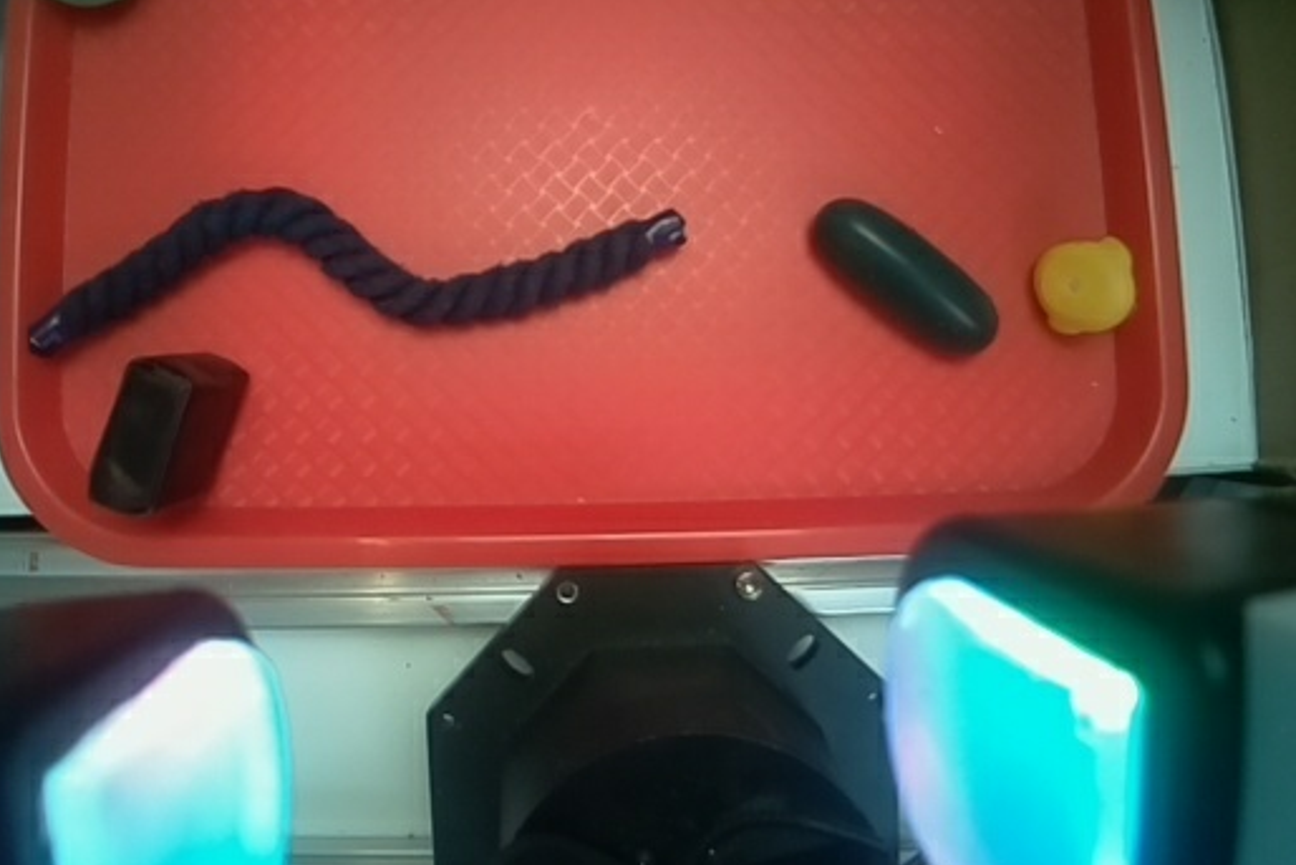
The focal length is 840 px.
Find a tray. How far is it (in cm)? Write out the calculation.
Pixel: (586, 34)
Edges: (1, 148), (1166, 148)
Span in pixels = 1166 − 1 = 1165 px
True span ≈ 41.5 cm
Depth = focal length × true span / span in pixels = 840 × 41.5 / 1165 = 29.9 cm
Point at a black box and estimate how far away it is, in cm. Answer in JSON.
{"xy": [167, 427], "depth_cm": 24.5}
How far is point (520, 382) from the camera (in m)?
0.290
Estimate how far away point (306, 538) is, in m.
0.271
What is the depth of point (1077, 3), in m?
0.307
